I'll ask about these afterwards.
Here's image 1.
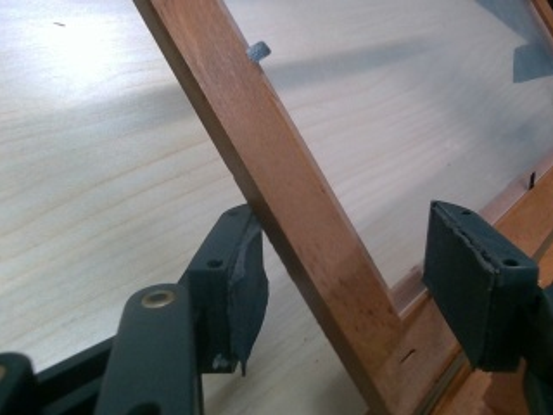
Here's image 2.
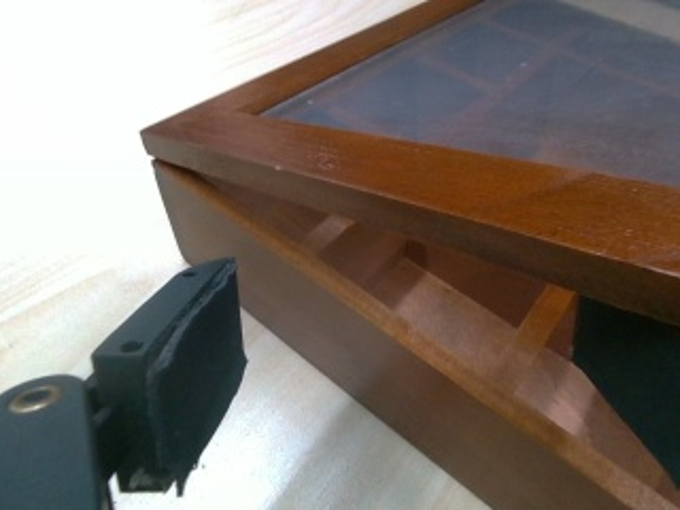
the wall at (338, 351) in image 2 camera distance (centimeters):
13
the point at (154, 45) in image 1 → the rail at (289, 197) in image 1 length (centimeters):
17
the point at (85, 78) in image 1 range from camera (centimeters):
19
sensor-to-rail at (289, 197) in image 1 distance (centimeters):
9
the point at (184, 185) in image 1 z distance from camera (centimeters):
17
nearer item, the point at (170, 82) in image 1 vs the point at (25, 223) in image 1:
point at (25, 223) in image 1
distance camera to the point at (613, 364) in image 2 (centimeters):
7
